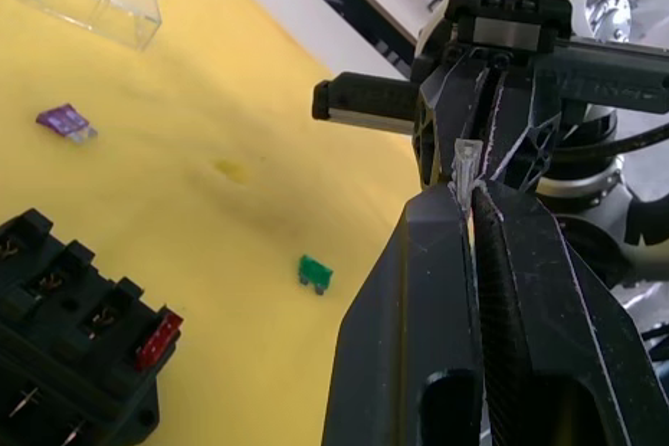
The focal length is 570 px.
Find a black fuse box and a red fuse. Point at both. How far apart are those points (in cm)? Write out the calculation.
Black fuse box: at (59, 351), depth ≈ 14.6 cm
Red fuse: at (156, 347), depth ≈ 15.7 cm
Offset across the image ≈ 2.1 cm
Depth offset = 15.7 - 14.6 = 1.1 cm
Distance = √(offset across the image² + depth offset²) = √(2.1² + 1.1²) = 2.4 cm
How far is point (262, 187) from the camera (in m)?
0.310
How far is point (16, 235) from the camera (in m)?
0.163
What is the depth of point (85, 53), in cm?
28.8
